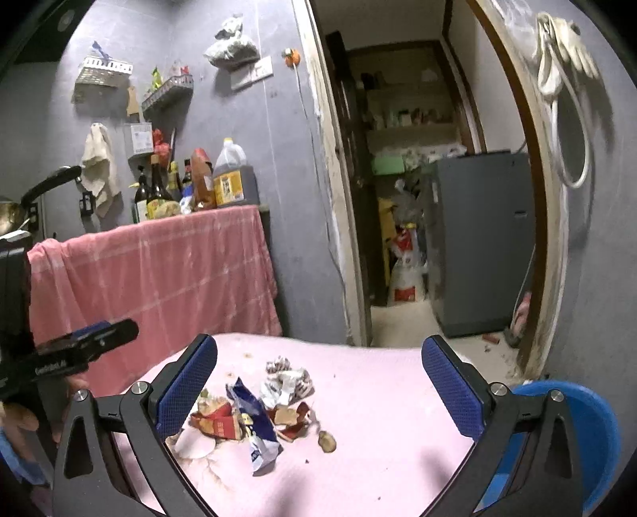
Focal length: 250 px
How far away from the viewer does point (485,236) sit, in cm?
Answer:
86.7 centimetres
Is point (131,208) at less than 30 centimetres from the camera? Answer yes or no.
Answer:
no
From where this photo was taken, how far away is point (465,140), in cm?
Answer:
142.4 centimetres
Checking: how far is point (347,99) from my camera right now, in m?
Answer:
1.312 metres
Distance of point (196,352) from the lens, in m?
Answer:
0.087 metres
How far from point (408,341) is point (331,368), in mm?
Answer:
981 millimetres
